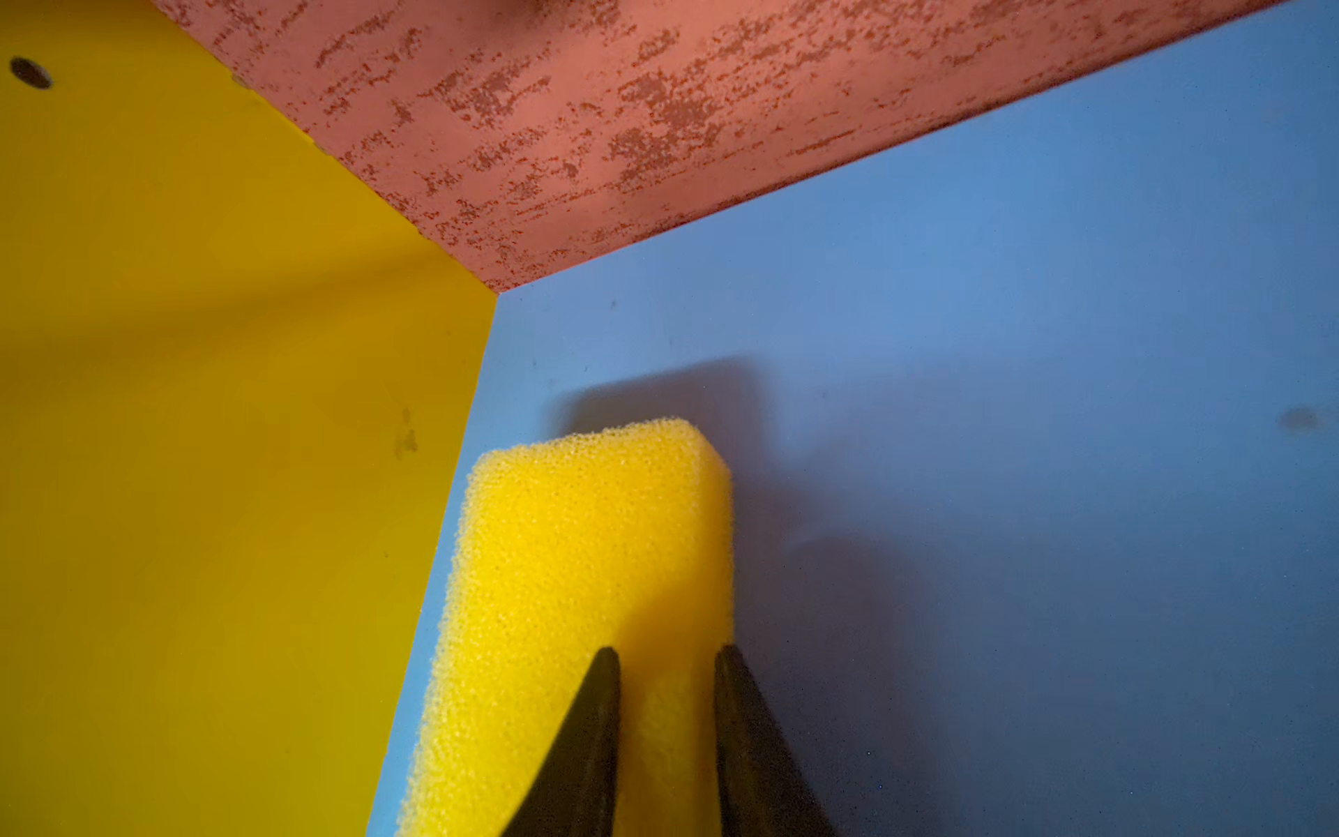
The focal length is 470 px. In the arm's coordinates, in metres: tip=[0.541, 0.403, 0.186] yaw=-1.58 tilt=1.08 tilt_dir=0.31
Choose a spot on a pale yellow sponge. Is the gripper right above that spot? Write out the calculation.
Pale yellow sponge: pixel (593, 547)
Spot straight below the gripper: (655, 674)
Error right in the picture ≈ -0.009 m
Error up in the picture ≈ 0.023 m
Picture right, in the arm's axes = (cos(yaw), sin(yaw)) = (cos(-1.58), sin(-1.58)) = (-0.009, -1.000)
Picture up, in the arm's axes = (-sin(yaw), cos(yaw)) = (1.000, -0.009)
Move = error right × picture right + error up × picture up = -0.009 × (-0.009, -1.000) + 0.023 × (1.000, -0.009) = (0.023, 0.009) m
New position = tip + move = (0.541, 0.403) + (0.023, 0.009) = (0.564, 0.412) m
Distance to move = √(0.023² + 0.009²) = 0.025 m
Lined up (within 0.02 m)? 0.025 ≥ 0.02, so no
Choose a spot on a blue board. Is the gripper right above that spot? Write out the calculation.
Blue board: pixel (997, 350)
Spot straight below the gripper: (655, 674)
Error right in the picture ≈ 0.077 m
Error up in the picture ≈ 0.060 m
Picture right, in the arm's axes = (cos(yaw), sin(yaw)) = (cos(-1.58), sin(-1.58)) = (-0.009, -1.000)
Picture up, in the arm's axes = (-sin(yaw), cos(yaw)) = (1.000, -0.009)
Move = error right × picture right + error up × picture up = 0.077 × (-0.009, -1.000) + 0.060 × (1.000, -0.009) = (0.059, -0.078) m
New position = tip + move = (0.541, 0.403) + (0.059, -0.078) = (0.600, 0.325) m
Distance to move = √(0.059² + (-0.078)²) = 0.098 m
Lined up (within 0.02 m)? 0.098 ≥ 0.02, so no
